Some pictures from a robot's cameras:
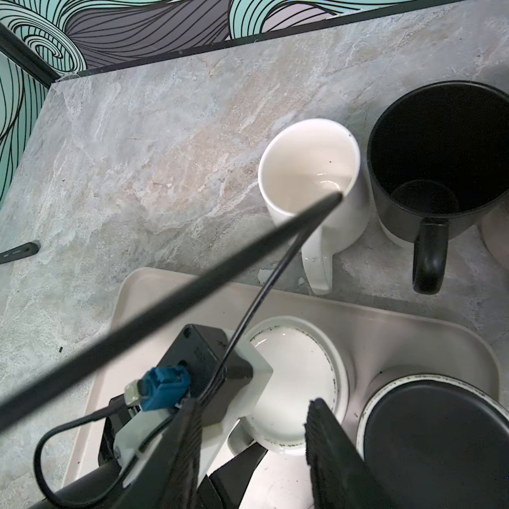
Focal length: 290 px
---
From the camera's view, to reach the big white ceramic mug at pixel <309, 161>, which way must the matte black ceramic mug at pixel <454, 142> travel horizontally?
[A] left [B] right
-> [A] left
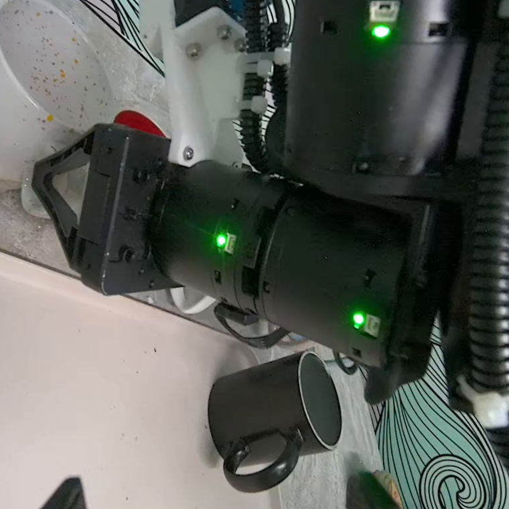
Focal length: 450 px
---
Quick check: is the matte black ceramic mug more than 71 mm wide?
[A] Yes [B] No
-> [A] Yes
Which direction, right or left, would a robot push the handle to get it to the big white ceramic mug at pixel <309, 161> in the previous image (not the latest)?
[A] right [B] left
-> [B] left
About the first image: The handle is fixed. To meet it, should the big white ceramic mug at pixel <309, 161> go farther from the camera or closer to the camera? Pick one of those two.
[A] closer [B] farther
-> [A] closer
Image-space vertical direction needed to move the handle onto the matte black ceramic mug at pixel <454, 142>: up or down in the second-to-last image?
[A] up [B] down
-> [A] up
